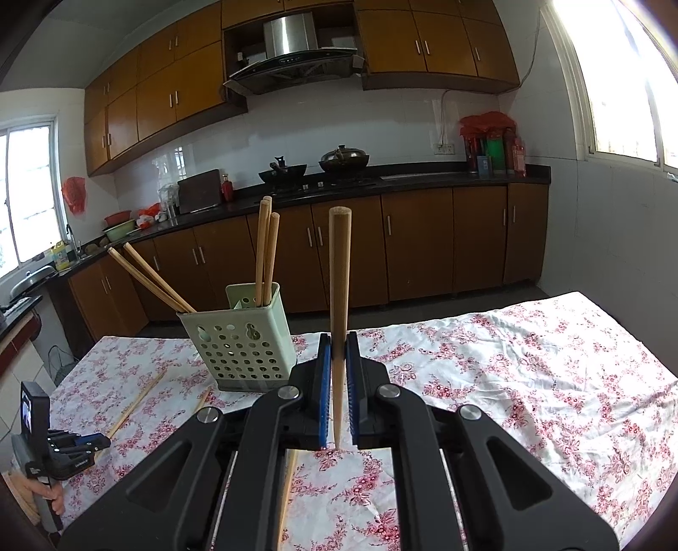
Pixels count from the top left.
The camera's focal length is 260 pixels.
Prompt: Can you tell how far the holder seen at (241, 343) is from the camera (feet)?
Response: 1.0 ft

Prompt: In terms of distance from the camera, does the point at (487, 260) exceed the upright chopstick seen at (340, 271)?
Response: yes

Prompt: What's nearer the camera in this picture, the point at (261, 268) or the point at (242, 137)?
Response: the point at (261, 268)

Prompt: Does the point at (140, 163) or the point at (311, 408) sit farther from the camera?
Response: the point at (140, 163)

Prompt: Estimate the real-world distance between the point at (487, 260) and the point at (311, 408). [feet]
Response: 5.4 ft

